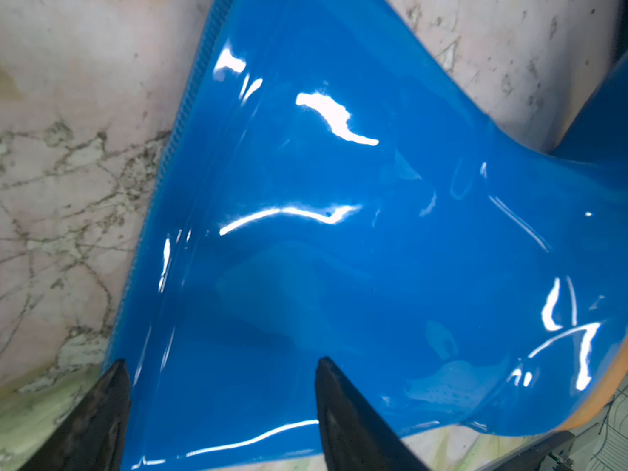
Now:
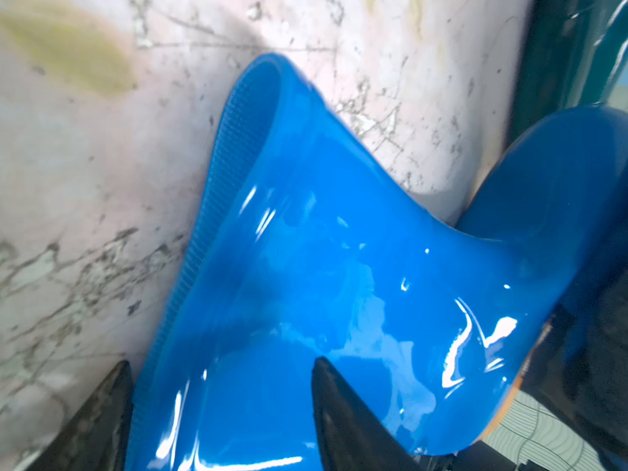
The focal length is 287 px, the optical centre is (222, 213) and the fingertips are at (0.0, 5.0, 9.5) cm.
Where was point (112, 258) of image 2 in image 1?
[152, 156]
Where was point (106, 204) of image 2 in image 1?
[148, 102]
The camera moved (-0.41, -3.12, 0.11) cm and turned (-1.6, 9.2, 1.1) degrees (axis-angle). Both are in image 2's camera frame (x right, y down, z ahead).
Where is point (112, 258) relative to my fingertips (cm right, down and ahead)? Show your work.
Match in image 1: (152, 156)
Lens distortion: small
Corrected for the turn = (152, 156) rotated by (1.6, -9.2, -1.1) degrees = (99, 146)
Disparity in y = 146 - 258 = -112 px
Pixels from centre = 146 - 213 = -67 px
Depth = (focal length * move down - pixels from centre * move ahead) / disparity = (287 * (-3.12) - (-67) * 0.11) / (-112) = (-895.44 - (-7.37)) / (-112) = -888.07 / (-112) = 7.9 cm
Right of the camera = (x - centre x) * depth / focal length = (112 - 222) * 7.9 / 287 = -3.0 cm
Down from the camera = (y - centre y) * depth / focal length = (258 - 213) * 7.9 / 287 = 1.2 cm
From the fingertips = (right, down, depth) - fingertips = (-3.0, 1.2, 7.9) - (0.0, 5.0, 9.5) = (-3.0, -3.8, -1.6) cm
Would the fingertips close on that exact spot? no
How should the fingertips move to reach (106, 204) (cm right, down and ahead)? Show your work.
Match in image 1: (148, 102)
Lens distortion: small
Corrected for the turn = (148, 102) rotated by (1.6, -9.2, -1.1) degrees = (93, 88)
Disparity in y = 88 - 204 = -116 px
Pixels from centre = 88 - 213 = -125 px
Depth = (focal length * move down - pixels from centre * move ahead) / disparity = (287 * (-3.12) - (-125) * 0.11) / (-116) = (-895.44 - (-13.75)) / (-116) = -881.69 / (-116) = 7.6 cm
Right of the camera = (x - centre x) * depth / focal length = (106 - 222) * 7.6 / 287 = -3.1 cm
Down from the camera = (y - centre y) * depth / focal length = (204 - 213) * 7.6 / 287 = -0.2 cm
From the fingertips = (right, down, depth) - fingertips = (-3.1, -0.2, 7.6) - (0.0, 5.0, 9.5) = (-3.1, -5.2, -1.9) cm
Would the fingertips close on that exact spot? no
